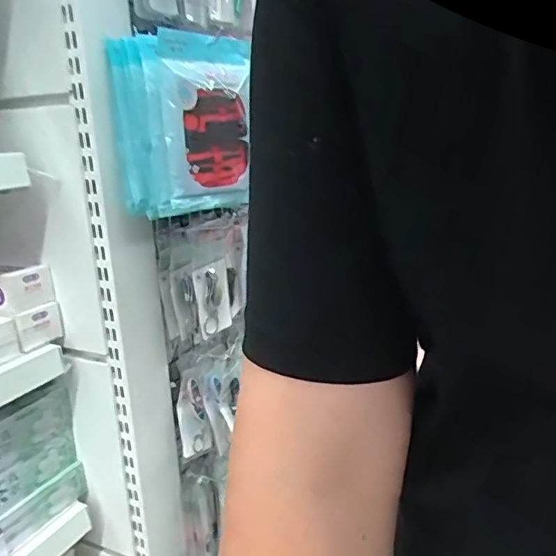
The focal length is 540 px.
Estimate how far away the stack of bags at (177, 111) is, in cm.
62.1
